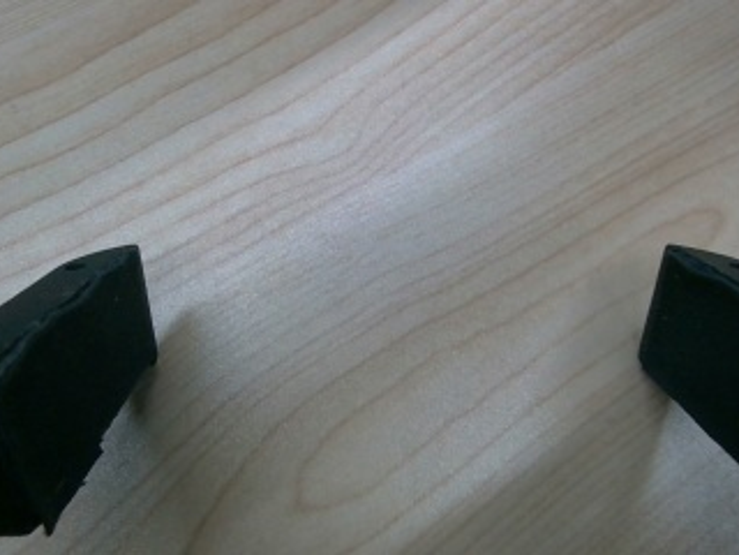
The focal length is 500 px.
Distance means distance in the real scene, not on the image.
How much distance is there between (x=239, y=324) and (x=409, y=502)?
0.148 feet

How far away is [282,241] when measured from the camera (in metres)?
0.104

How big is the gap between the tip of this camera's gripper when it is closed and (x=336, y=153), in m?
0.034

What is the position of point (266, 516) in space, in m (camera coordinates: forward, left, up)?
(0.085, 0.017, -0.041)

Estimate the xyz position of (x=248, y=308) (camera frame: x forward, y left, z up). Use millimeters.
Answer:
(98, 24, -6)

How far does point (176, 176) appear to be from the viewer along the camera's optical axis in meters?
0.109

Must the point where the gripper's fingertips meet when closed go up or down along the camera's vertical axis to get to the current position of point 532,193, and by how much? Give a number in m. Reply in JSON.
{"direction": "up", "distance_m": 0.021}

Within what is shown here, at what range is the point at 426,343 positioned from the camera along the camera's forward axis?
97 mm

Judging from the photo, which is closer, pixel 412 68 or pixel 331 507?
pixel 331 507

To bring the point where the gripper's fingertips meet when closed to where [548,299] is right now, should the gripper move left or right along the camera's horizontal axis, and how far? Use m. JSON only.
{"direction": "right", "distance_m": 0.027}

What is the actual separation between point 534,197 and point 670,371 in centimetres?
4.5

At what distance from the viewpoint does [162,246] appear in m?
0.103

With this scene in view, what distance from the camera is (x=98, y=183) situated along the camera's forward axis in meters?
0.108

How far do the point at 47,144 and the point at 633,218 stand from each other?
0.131 metres

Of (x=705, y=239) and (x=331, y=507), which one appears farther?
(x=705, y=239)

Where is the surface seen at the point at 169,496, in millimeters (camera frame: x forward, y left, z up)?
(85, 34, -38)

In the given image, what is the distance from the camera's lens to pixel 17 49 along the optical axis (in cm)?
12.3

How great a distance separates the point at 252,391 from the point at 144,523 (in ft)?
0.091

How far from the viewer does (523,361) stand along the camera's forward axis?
0.314 ft

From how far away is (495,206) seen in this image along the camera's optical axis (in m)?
0.109

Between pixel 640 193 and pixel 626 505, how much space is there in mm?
65

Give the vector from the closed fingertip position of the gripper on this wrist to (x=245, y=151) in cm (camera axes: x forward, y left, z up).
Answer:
(0.1, 3.6, 3.0)

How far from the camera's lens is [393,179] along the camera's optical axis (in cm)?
11.1

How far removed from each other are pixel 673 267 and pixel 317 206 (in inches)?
2.63
